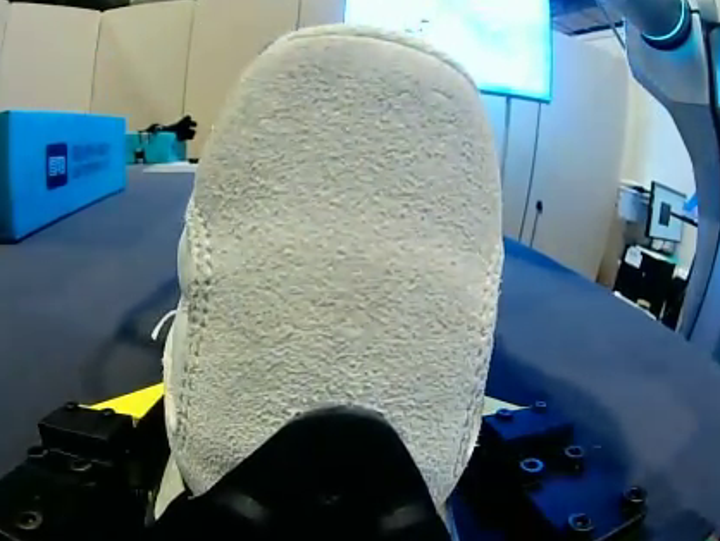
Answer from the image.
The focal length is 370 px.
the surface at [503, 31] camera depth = 1.30 m
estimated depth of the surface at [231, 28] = 1.87 m
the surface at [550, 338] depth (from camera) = 0.24 m
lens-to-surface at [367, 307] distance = 0.07 m
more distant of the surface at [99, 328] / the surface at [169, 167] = The surface at [169, 167]
